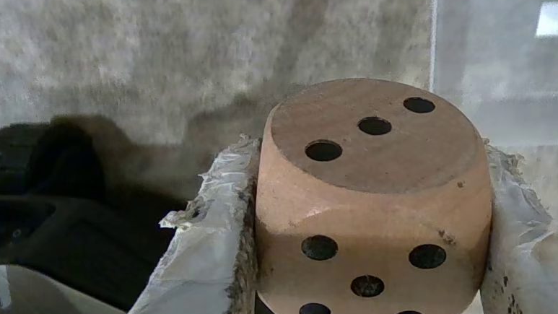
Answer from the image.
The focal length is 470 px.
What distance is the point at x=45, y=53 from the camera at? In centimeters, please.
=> approximately 52 cm
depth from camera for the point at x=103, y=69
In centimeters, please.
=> approximately 52 cm
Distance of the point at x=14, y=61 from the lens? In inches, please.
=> approximately 21 in
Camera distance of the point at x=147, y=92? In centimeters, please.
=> approximately 53 cm
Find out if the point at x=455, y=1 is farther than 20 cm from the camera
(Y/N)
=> Y
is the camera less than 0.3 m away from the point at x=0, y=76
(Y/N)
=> N
